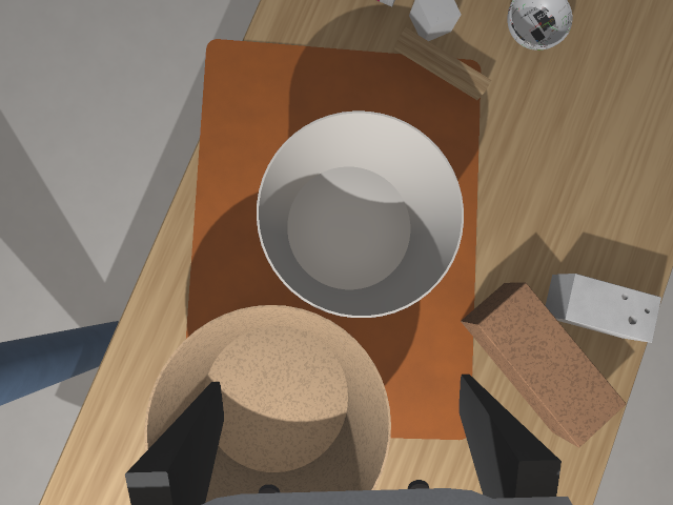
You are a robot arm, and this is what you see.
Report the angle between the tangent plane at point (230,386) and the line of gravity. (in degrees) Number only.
90
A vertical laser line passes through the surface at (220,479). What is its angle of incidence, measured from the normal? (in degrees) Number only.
77
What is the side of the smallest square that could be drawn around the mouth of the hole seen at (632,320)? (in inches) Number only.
0.4
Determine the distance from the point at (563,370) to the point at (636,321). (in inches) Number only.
3.9
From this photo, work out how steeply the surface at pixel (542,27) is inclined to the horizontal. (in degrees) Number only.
0
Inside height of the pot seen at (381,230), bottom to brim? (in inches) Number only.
4.3
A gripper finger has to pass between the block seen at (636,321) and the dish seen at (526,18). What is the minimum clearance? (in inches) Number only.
9.9
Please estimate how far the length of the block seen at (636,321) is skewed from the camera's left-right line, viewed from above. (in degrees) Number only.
15
